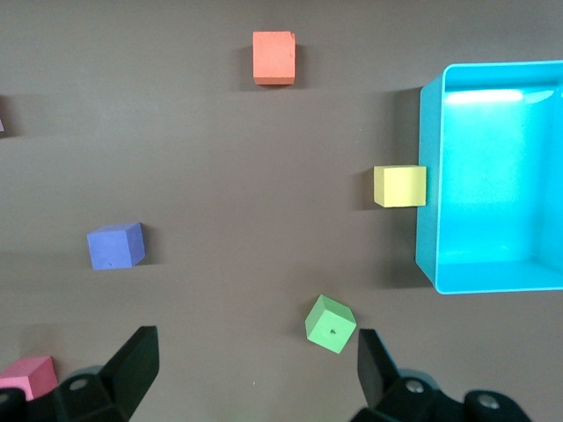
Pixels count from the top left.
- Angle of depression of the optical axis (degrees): 80
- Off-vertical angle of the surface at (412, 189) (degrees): 88
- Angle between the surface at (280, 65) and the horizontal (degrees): 8
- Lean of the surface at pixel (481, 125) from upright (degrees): 89
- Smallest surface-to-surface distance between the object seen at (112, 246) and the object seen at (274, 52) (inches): 12
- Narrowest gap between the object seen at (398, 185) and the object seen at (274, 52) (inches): 7
